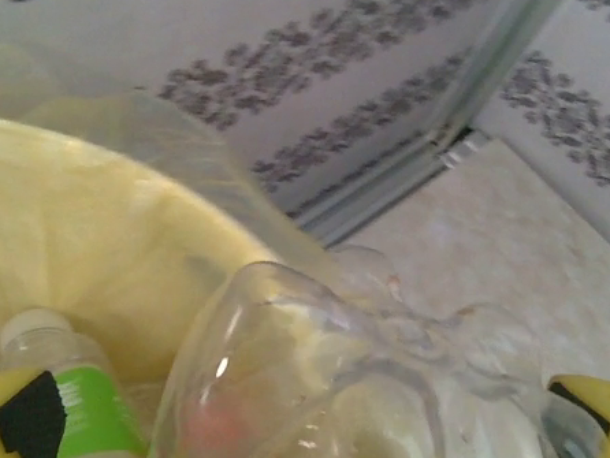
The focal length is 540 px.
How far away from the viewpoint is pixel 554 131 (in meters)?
0.555

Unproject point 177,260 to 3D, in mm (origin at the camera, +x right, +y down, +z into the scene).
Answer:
(-44, 11, 185)

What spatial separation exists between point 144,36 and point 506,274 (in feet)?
1.370

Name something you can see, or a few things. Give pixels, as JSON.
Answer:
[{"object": "clear bottle", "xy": [317, 390]}, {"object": "green-labelled bottle", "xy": [71, 417]}]

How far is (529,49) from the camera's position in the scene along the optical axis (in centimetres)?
52.8

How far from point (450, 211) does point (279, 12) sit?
0.330 meters

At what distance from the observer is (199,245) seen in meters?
0.171

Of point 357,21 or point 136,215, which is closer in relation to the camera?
point 136,215

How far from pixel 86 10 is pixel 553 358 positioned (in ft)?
1.531

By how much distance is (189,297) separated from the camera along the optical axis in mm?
202

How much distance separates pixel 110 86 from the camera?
227 millimetres

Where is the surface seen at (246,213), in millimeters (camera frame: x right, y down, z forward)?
(-17, -5, 160)

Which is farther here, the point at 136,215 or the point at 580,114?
the point at 580,114

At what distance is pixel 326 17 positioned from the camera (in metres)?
0.300

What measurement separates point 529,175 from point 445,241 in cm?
14.3

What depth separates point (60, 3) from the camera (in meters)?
0.180

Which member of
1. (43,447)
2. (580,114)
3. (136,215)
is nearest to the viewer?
(43,447)

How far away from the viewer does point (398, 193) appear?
54.9 centimetres
